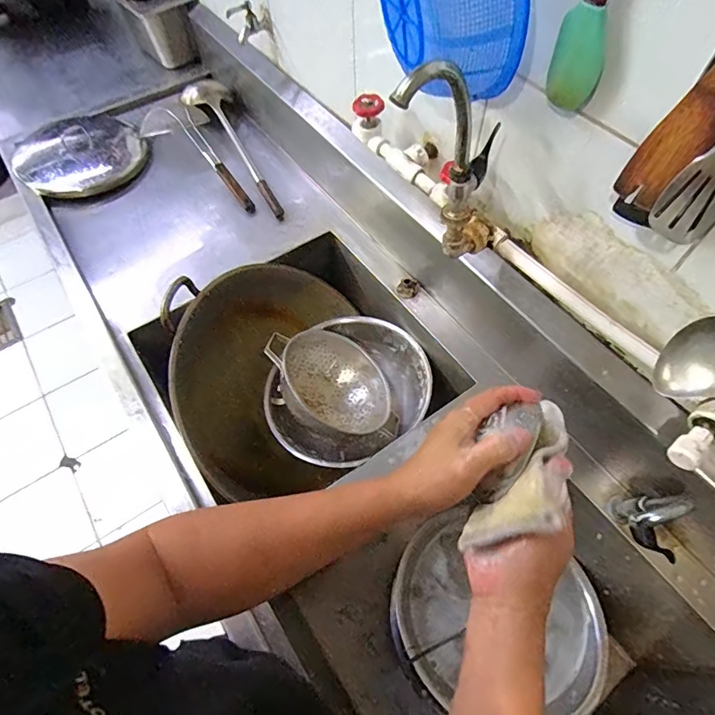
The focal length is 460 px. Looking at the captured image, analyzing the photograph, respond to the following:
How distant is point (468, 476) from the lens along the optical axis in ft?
1.23

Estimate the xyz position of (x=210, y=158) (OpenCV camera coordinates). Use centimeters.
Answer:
(-33.9, -45.7, 105.1)

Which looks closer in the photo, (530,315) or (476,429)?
(476,429)

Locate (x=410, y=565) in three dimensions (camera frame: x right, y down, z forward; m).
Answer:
(0.093, 0.364, 0.800)

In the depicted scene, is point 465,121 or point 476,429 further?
point 465,121

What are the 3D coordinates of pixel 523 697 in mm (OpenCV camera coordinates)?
(121, 249, 334)

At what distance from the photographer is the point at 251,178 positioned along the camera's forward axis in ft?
3.48

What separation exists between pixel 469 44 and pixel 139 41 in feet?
4.37

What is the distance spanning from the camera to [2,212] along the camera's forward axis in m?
2.26

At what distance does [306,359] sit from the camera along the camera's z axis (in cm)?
95.8

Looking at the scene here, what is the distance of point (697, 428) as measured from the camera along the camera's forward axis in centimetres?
48.2

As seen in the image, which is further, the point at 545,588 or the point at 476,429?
the point at 476,429

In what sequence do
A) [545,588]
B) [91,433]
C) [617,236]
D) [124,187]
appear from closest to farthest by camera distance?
[545,588], [617,236], [124,187], [91,433]

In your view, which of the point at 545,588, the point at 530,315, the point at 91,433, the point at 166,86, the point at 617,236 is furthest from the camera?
the point at 91,433

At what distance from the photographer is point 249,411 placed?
0.98m

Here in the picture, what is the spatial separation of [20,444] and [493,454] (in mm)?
1780

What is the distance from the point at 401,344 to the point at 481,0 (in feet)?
1.99

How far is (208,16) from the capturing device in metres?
1.21

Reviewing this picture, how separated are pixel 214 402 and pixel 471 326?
535 mm

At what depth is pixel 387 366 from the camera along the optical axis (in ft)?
3.20

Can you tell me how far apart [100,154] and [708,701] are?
1537 mm

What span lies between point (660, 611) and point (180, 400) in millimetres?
983

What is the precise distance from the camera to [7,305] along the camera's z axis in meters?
2.03
